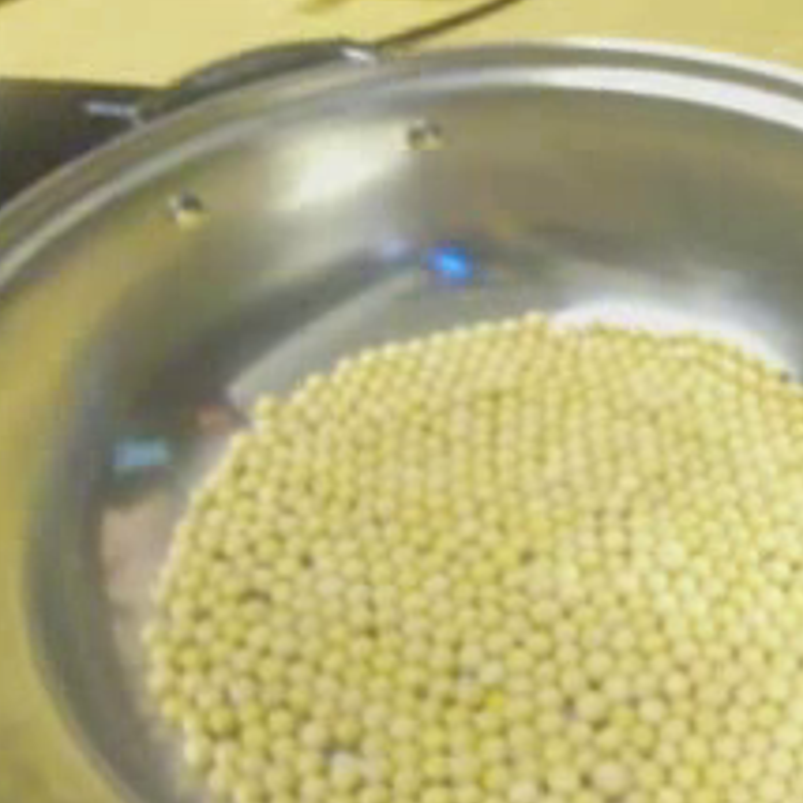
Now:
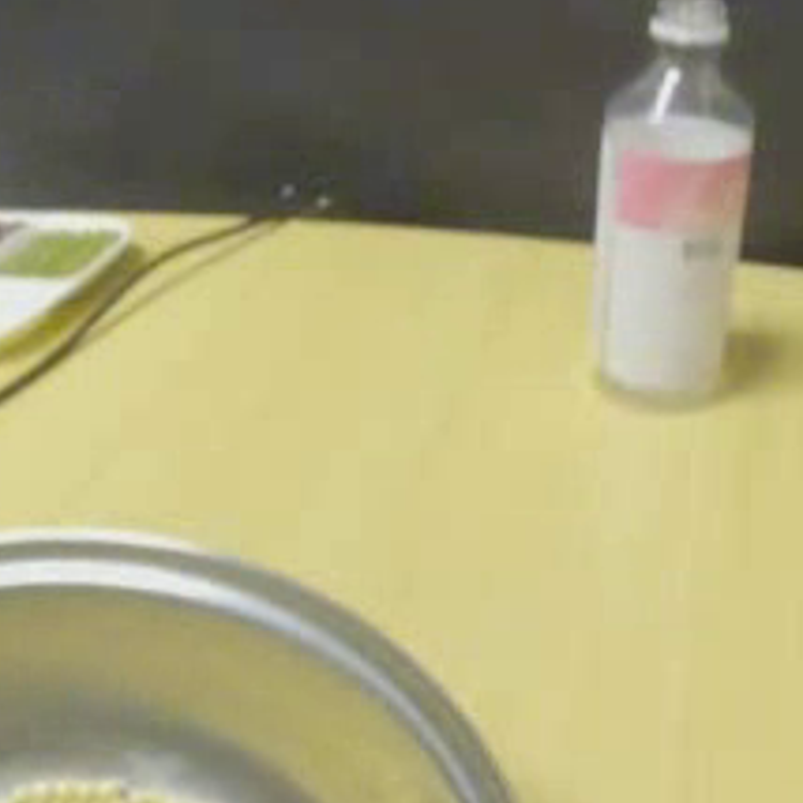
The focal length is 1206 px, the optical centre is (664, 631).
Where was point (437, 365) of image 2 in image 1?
out of view
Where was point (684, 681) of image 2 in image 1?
out of view
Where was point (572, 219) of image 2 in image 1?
out of view
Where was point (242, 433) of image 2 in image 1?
hidden
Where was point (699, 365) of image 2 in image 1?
out of view
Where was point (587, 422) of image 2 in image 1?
out of view
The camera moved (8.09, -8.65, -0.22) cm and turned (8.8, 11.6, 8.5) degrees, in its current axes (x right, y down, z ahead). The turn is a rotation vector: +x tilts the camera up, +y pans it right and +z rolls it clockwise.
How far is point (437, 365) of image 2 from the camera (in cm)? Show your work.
Same point in image 1: out of view, so can't triangulate
Estimated depth ≈ 55.5 cm
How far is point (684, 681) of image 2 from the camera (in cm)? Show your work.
Same point in image 1: out of view, so can't triangulate
Estimated depth ≈ 40.5 cm
